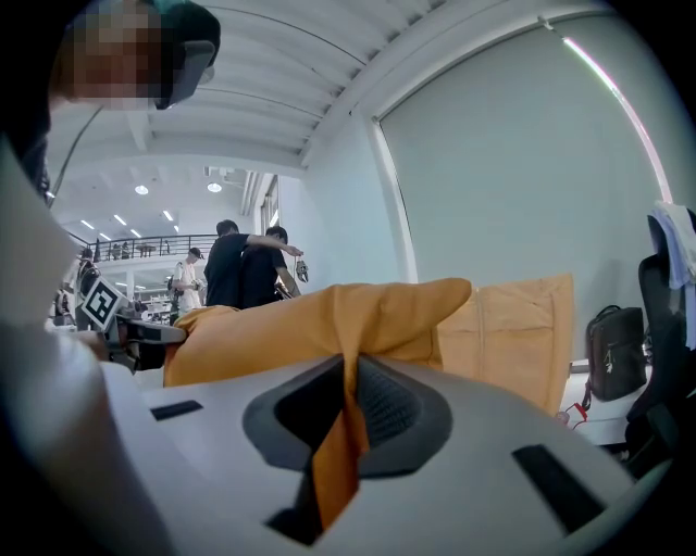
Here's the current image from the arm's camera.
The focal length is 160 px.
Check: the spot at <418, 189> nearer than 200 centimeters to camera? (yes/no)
yes
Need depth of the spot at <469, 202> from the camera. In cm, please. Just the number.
80.3
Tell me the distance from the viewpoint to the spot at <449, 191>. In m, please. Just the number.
0.884
